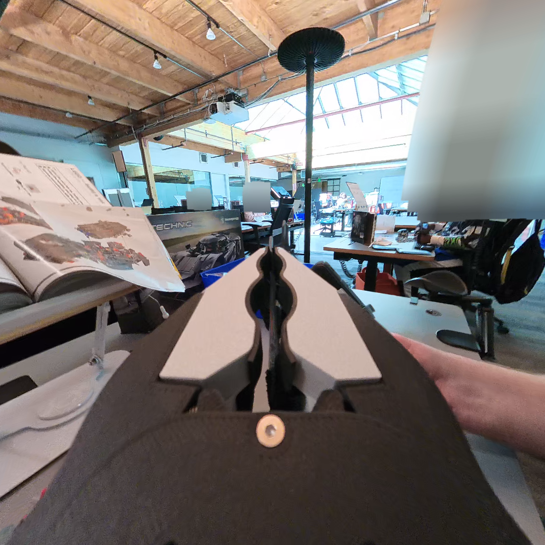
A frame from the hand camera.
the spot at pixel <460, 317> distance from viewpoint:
561 millimetres
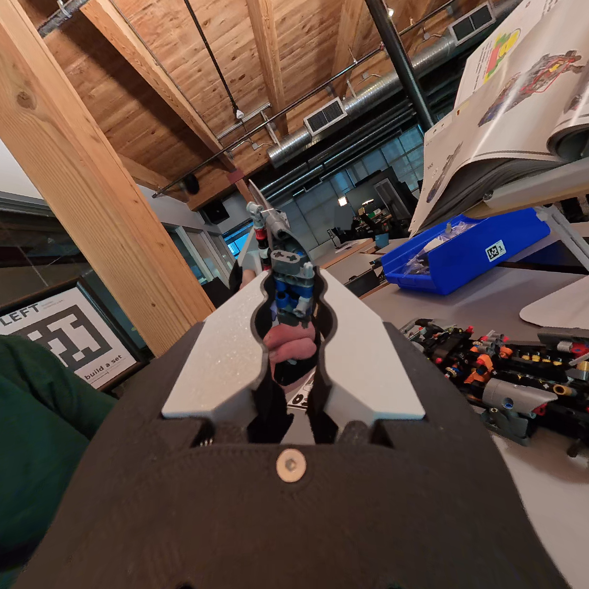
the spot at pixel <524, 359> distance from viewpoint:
245 millimetres
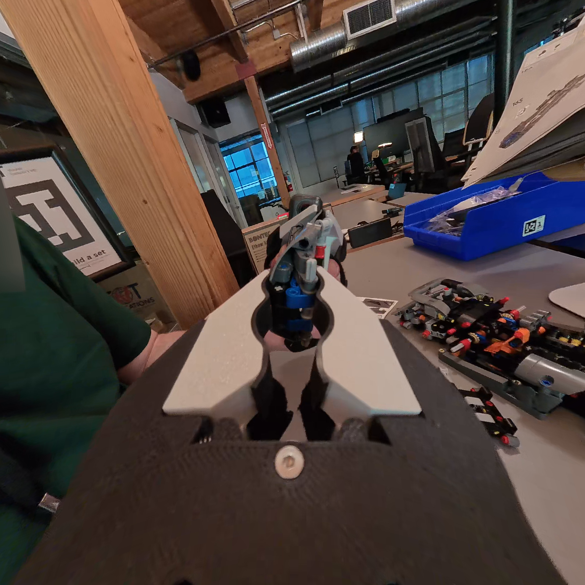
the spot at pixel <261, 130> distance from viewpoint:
4591 millimetres
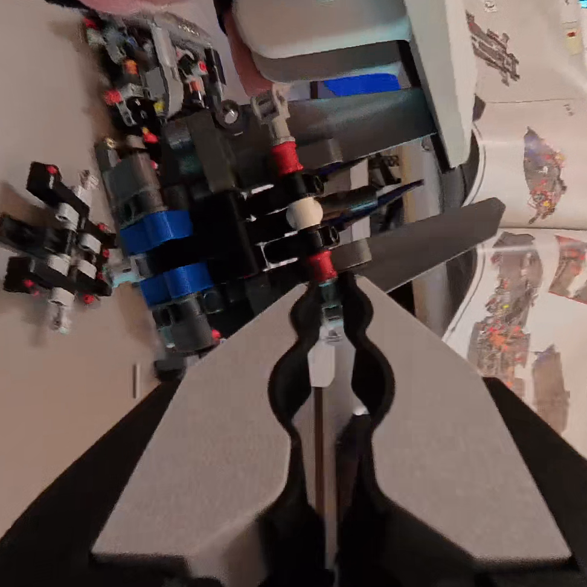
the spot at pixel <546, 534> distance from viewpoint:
61 millimetres
